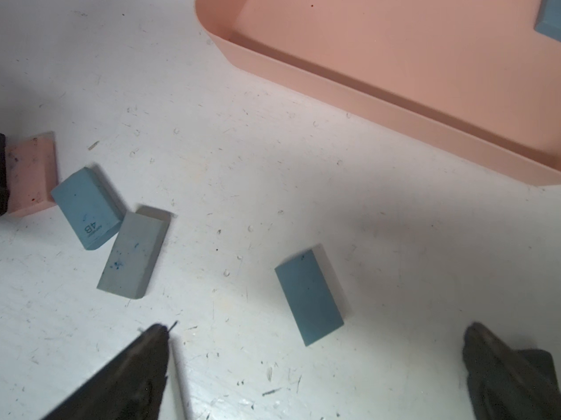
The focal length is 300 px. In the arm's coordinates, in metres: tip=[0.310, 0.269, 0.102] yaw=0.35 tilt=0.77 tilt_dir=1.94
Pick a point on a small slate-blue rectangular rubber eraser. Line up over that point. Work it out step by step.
Small slate-blue rectangular rubber eraser: pixel (309, 297)
Where the gripper would land: (320, 309)
Offset right in the picture ≈ -0.007 m
Offset up in the picture ≈ 0.006 m
Picture right, in the arm's axes = (cos(yaw), sin(yaw)) = (cos(0.35), sin(0.35)) = (0.939, 0.343)
Picture up, in the arm's axes = (-sin(yaw), cos(yaw)) = (-0.343, 0.939)
Move = offset right × picture right + offset up × picture up = -0.007 × (0.939, 0.343) + 0.006 × (-0.343, 0.939) = (-0.009, 0.003) m
Goal = tip + move = (0.310, 0.269) + (-0.009, 0.003) = (0.301, 0.272) m
Distance to move = √((-0.009)² + 0.003²) = 0.009 m
Lined up before moving (within 0.02 m)? 0.009 < 0.02, so yes
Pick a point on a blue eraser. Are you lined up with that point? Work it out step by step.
Blue eraser: pixel (82, 197)
Where the gripper would land: (320, 309)
Offset right in the picture ≈ -0.150 m
Offset up in the picture ≈ 0.059 m
Picture right, in the arm's axes = (cos(yaw), sin(yaw)) = (cos(0.35), sin(0.35)) = (0.939, 0.343)
Picture up, in the arm's axes = (-sin(yaw), cos(yaw)) = (-0.343, 0.939)
Move = offset right × picture right + offset up × picture up = -0.150 × (0.939, 0.343) + 0.059 × (-0.343, 0.939) = (-0.161, 0.004) m
Goal = tip + move = (0.310, 0.269) + (-0.161, 0.004) = (0.149, 0.273) m
Distance to move = √((-0.161)² + 0.004²) = 0.161 m
Lined up (within 0.02 m)? 0.161 ≥ 0.02, so no
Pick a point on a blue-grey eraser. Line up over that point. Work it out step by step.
Blue-grey eraser: pixel (135, 253)
Where the gripper would land: (320, 309)
Offset right in the picture ≈ -0.112 m
Offset up in the picture ≈ 0.028 m
Picture right, in the arm's axes = (cos(yaw), sin(yaw)) = (cos(0.35), sin(0.35)) = (0.939, 0.343)
Picture up, in the arm's axes = (-sin(yaw), cos(yaw)) = (-0.343, 0.939)
Move = offset right × picture right + offset up × picture up = -0.112 × (0.939, 0.343) + 0.028 × (-0.343, 0.939) = (-0.115, -0.012) m
Goal = tip + move = (0.310, 0.269) + (-0.115, -0.012) = (0.195, 0.257) m
Distance to move = √((-0.115)² + (-0.012)²) = 0.116 m
Lined up before moving (within 0.02 m)? 0.116 ≥ 0.02, so no
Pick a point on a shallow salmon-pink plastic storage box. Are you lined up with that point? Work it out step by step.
Shallow salmon-pink plastic storage box: pixel (377, 8)
Where the gripper would land: (320, 309)
Offset right in the picture ≈ 0.043 m
Offset up in the picture ≈ 0.203 m
Picture right, in the arm's axes = (cos(yaw), sin(yaw)) = (cos(0.35), sin(0.35)) = (0.939, 0.343)
Picture up, in the arm's axes = (-sin(yaw), cos(yaw)) = (-0.343, 0.939)
Move = offset right × picture right + offset up × picture up = 0.043 × (0.939, 0.343) + 0.203 × (-0.343, 0.939) = (-0.029, 0.205) m
Goal = tip + move = (0.310, 0.269) + (-0.029, 0.205) = (0.281, 0.474) m
Distance to move = √((-0.029)² + 0.205²) = 0.207 m
Lined up (within 0.02 m)? 0.207 ≥ 0.02, so no
